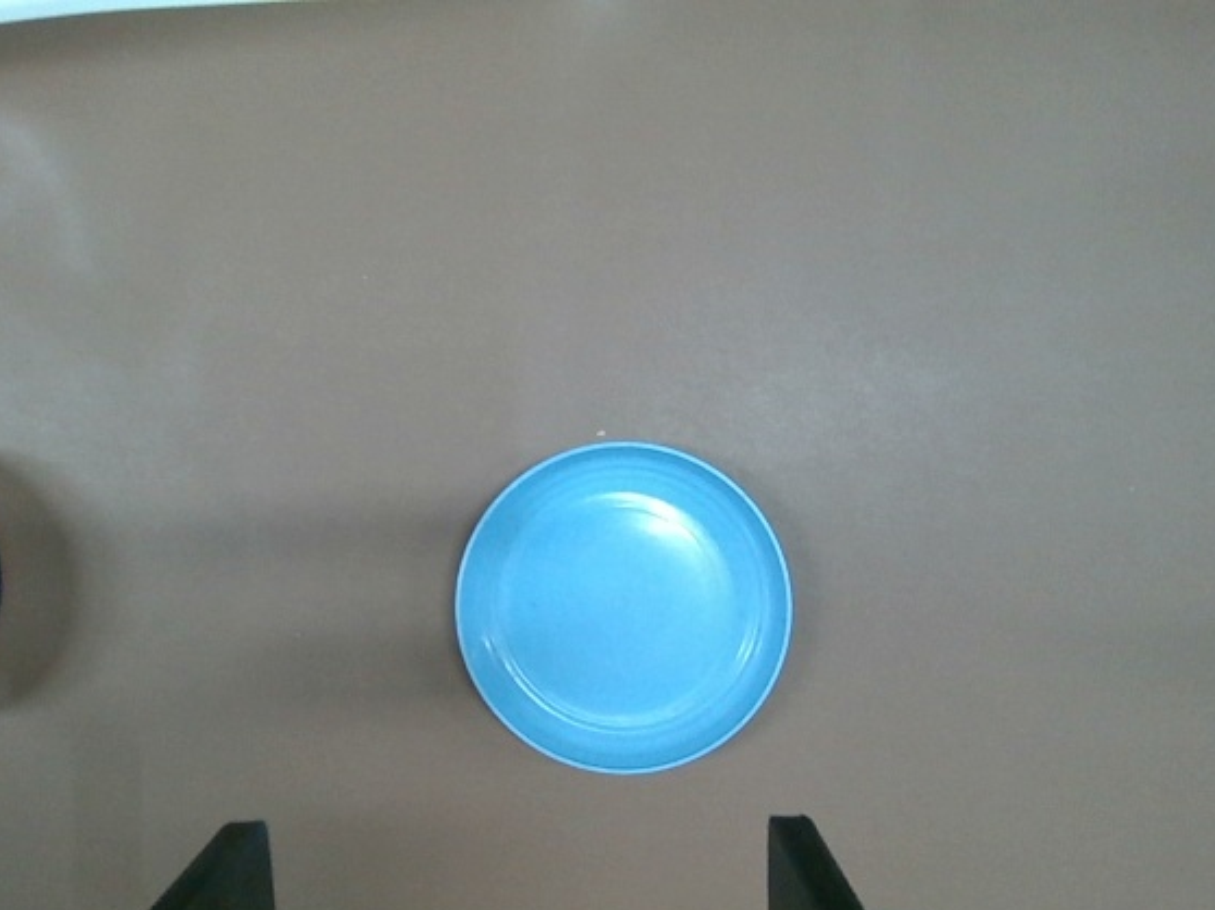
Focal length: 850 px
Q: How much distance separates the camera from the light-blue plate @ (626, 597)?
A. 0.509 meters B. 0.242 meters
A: A. 0.509 meters
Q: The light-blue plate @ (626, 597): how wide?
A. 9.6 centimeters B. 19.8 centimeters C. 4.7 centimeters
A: B. 19.8 centimeters
